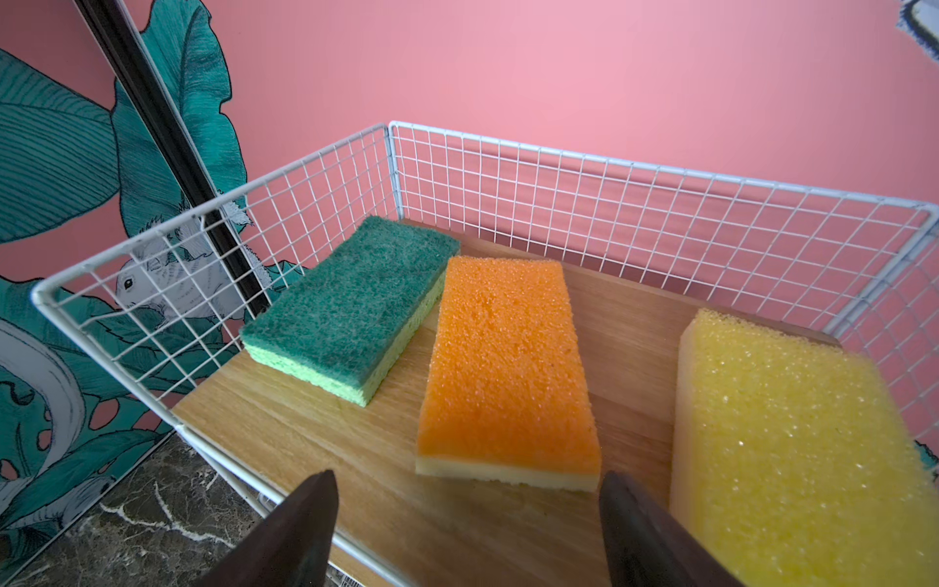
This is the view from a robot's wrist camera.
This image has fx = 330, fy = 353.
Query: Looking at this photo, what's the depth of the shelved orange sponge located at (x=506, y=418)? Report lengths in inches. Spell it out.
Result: five inches
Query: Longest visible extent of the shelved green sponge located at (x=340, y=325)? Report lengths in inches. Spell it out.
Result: four inches
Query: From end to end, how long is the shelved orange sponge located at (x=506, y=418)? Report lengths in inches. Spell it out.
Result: four inches
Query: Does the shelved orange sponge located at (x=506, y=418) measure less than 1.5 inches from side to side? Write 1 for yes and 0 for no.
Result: 0
